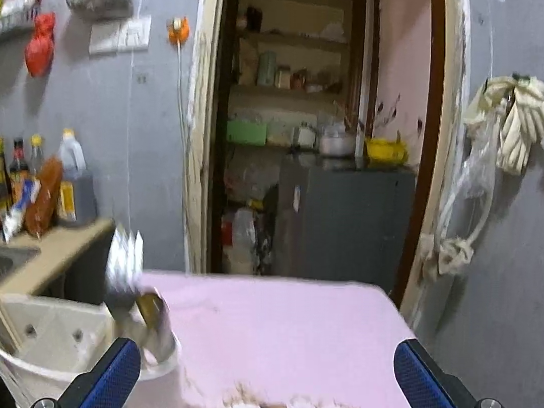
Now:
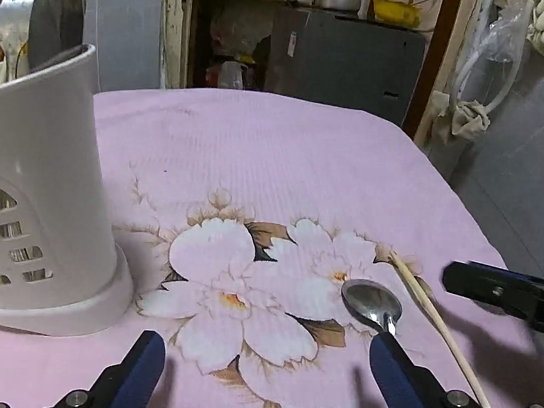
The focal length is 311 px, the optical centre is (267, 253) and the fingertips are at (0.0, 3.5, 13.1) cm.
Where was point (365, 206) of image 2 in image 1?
[345, 377]
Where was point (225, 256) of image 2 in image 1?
out of view
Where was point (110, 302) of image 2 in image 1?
out of view
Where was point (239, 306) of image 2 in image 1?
out of view
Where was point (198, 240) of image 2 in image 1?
out of view
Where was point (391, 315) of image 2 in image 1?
out of view
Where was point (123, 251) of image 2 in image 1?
out of view
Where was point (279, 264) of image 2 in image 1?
out of view
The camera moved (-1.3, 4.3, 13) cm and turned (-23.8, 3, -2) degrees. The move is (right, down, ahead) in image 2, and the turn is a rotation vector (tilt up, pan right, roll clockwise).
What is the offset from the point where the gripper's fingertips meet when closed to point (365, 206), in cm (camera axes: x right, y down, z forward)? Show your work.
Same point in image 1: (345, 377)
Lens distortion: noticeable, but triangulation still works here
With the camera's turn undone = (345, 377) rotated by (23.8, -3, 2) degrees = (321, 243)
Disparity in x = 321 − 365 = -44 px
Pixels from centre = 321 − 267 = 54 px
Depth = (focal length × move right − pixels from centre × move ahead) ÷ disparity = (311 × (-1.3) − 54 × 13) ÷ (-44) = (-404.3 − 702) ÷ (-44) = -1106.3 ÷ (-44) = 25.1 cm
Right of the camera ≈ 8.3 cm
Down from the camera ≈ -3.9 cm
From the fingertips = (right, down, depth) − fingertips = (8.3, -3.9, 25.1) − (0.0, 3.5, 13.1) = (8.3, -7.4, 12.0) cm
Between the fingers? no
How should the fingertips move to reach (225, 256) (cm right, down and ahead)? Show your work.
Same point in image 1: out of view, so can't triangulate
Depth by eye ≈ 18.7 cm
Right of the camera = (x − centre x) × depth ÷ focal length = (225 − 267) × 18.7 ÷ 311 = -2.5 cm
Down from the camera = (y − centre y) × depth ÷ focal length = (256 − 253) × 18.7 ÷ 311 = 0.2 cm
From the fingertips = (right, down, depth) − fingertips = (-2.5, 0.2, 18.7) − (0.0, 3.5, 13.1) = (-2.5, -3.3, 5.6) cm
Between the fingers? no
